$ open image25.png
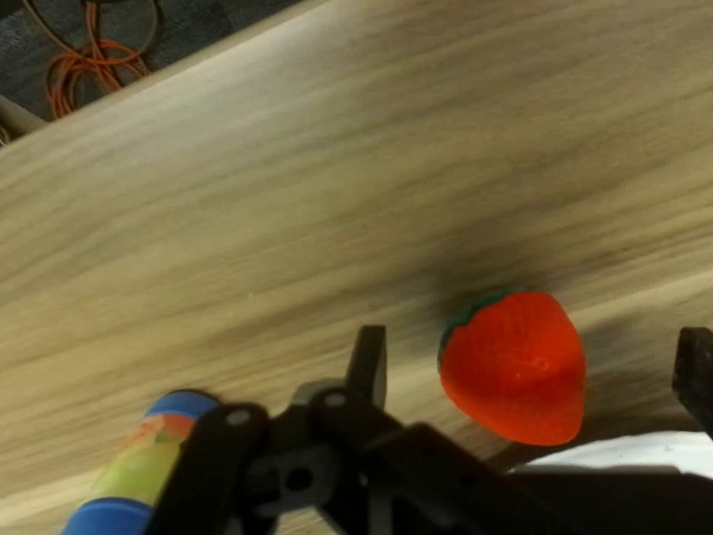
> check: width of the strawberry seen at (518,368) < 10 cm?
Yes.
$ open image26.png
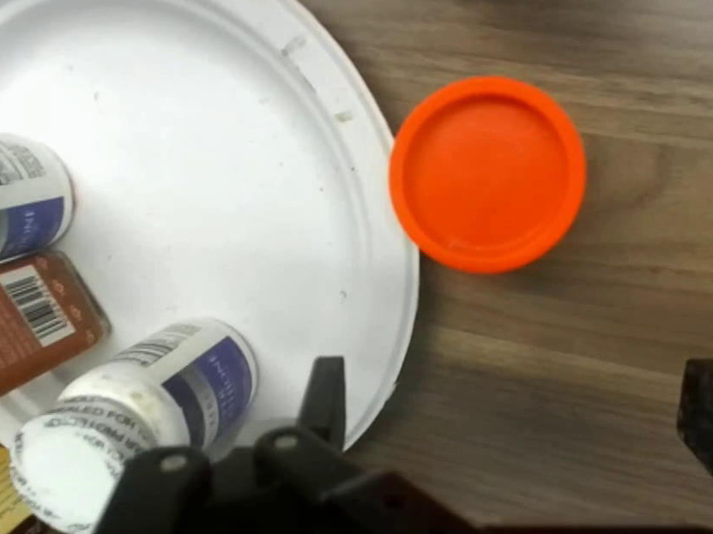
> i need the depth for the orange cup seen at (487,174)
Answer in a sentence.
It's about 16.9 cm away.
